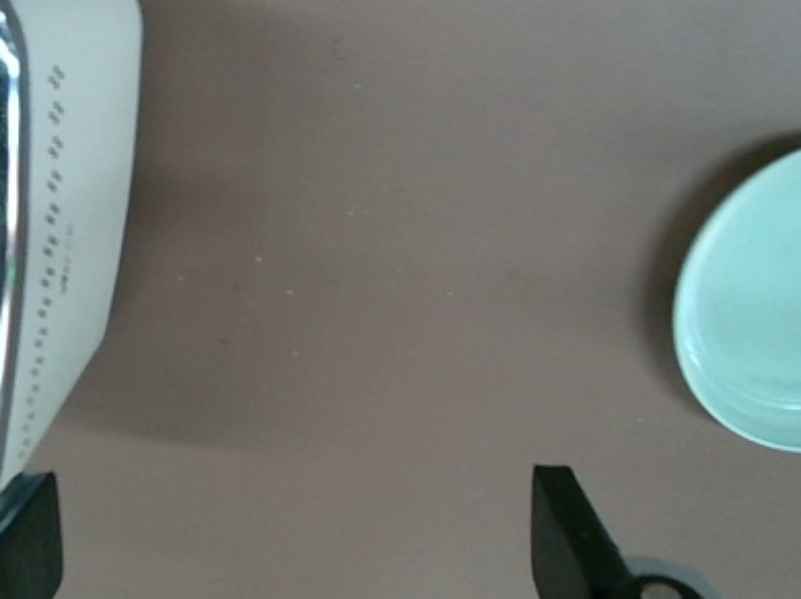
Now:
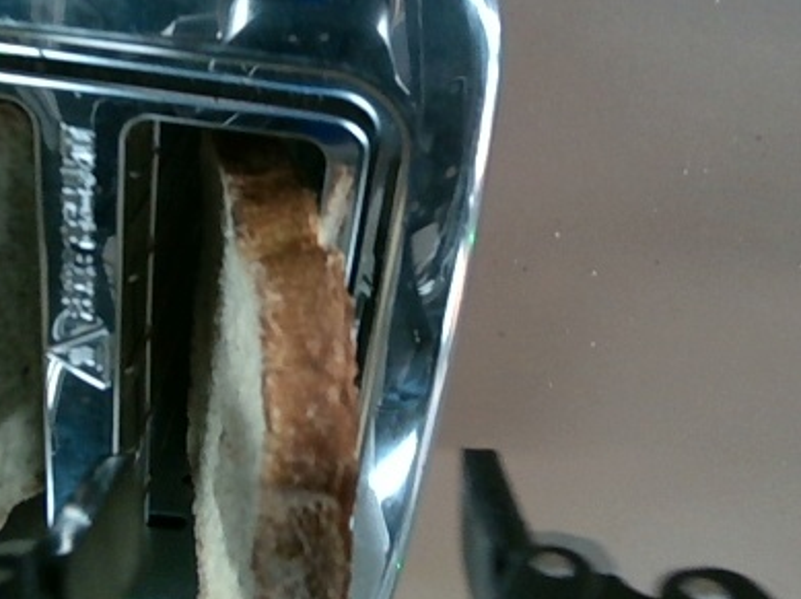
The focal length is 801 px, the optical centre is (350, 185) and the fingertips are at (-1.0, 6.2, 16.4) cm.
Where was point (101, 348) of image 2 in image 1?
out of view
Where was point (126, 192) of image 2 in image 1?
out of view
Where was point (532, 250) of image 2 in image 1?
[238, 269]
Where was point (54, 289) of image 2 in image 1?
out of view
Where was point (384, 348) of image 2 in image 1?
out of view
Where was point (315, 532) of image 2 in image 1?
out of view
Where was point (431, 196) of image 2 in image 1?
out of view
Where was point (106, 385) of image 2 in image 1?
out of view
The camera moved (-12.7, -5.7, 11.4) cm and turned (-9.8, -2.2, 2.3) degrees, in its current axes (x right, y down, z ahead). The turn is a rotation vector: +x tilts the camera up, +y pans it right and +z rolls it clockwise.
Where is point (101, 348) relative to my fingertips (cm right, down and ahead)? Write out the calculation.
Match in image 1: out of view, so can't triangulate
Depth by eye ~ 16.0 cm
Right of the camera = (x - centre x) * depth / focal length = (101 - 350) * 16.0 / 801 = -5.0 cm
Down from the camera = (y - centre y) * depth / focal length = (348 - 185) * 16.0 / 801 = 3.3 cm
Offset = (right, down, depth) - fingertips = (-5.0, 3.3, 16.0) - (-1.0, 6.2, 16.4) = (-4.0, -2.9, -0.4) cm
Between the fingers? no
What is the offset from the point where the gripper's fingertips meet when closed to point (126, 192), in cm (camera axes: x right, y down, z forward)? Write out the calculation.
Match in image 1: out of view, so can't triangulate
Depth by eye ~ 14.7 cm
Right of the camera = (x - centre x) * depth / focal length = (126 - 350) * 14.7 / 801 = -4.1 cm
Down from the camera = (y - centre y) * depth / focal length = (192 - 185) * 14.7 / 801 = 0.1 cm
Offset = (right, down, depth) - fingertips = (-4.1, 0.1, 14.7) - (-1.0, 6.2, 16.4) = (-3.1, -6.1, -1.7) cm
Between the fingers? no
